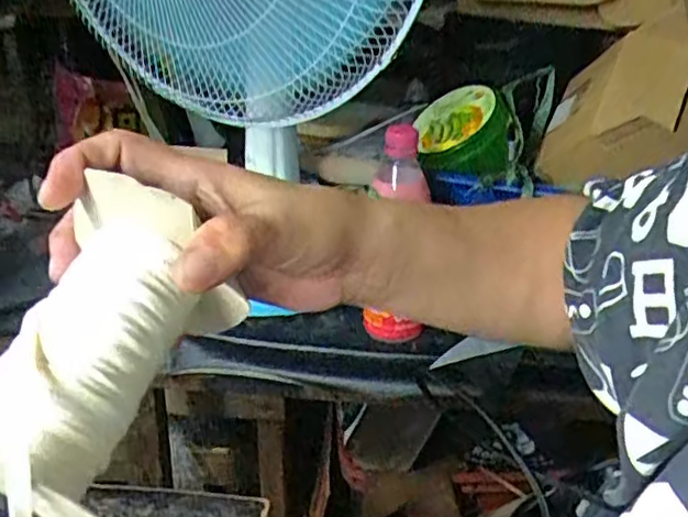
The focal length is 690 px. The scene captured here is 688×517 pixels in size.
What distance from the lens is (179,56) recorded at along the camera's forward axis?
26.68 inches

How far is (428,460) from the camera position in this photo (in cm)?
101.7

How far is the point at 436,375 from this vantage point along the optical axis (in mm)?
675

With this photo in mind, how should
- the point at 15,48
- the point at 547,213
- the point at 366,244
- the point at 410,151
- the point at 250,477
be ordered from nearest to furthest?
the point at 366,244
the point at 547,213
the point at 410,151
the point at 250,477
the point at 15,48

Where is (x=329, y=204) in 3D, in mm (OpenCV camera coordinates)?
(-7, -24, 305)

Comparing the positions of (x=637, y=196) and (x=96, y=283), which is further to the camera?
(x=637, y=196)

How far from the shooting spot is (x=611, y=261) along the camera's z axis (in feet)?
1.16

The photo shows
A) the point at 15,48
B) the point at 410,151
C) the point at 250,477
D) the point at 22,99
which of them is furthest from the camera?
the point at 22,99

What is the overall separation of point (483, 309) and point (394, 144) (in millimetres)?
273

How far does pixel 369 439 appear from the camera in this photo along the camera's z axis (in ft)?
3.28

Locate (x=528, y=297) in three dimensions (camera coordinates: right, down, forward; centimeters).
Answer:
(10.3, 2.2, 38.5)

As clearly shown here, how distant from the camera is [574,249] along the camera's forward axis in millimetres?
383

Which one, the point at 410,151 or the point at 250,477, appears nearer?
the point at 410,151

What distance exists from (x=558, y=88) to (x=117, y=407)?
25.26 inches

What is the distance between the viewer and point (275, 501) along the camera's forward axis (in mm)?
1067

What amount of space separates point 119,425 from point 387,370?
477mm

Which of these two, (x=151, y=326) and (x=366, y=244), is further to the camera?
(x=366, y=244)

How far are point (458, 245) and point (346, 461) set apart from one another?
738 millimetres

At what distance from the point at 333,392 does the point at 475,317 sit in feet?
1.14

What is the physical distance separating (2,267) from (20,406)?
900mm

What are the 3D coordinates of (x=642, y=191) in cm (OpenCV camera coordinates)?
(15.6, -3.5, 36.2)

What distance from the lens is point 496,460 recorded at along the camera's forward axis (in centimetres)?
102.0

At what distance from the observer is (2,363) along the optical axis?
23.2 cm
